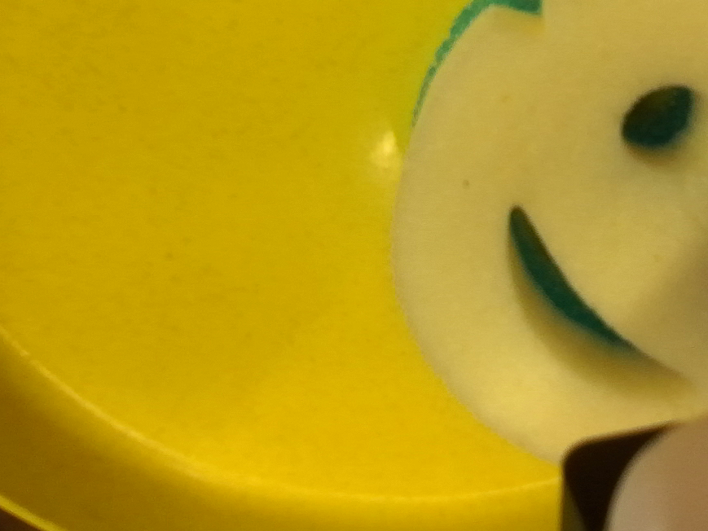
Input: What's the distance between the yellow plate at (125, 163) and the smiley-faced sponge at (581, 148)? Roughly is fine.
Output: 9 cm.
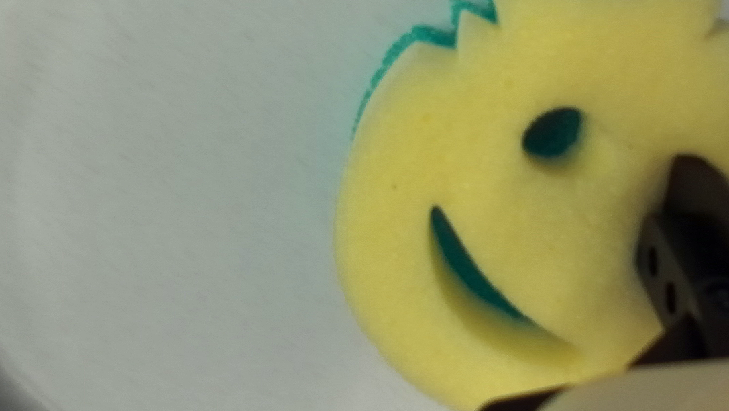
Input: What's the distance between the sponge at (503, 145) and the surface at (567, 41)? Roughly is fine.
Output: 2 cm.
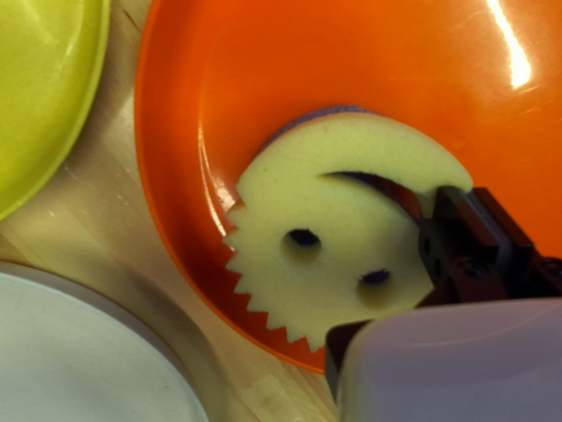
Input: What's the distance between the plate at (404, 55) and the surface at (26, 195)? Roughly is fine.
Output: 16 cm.
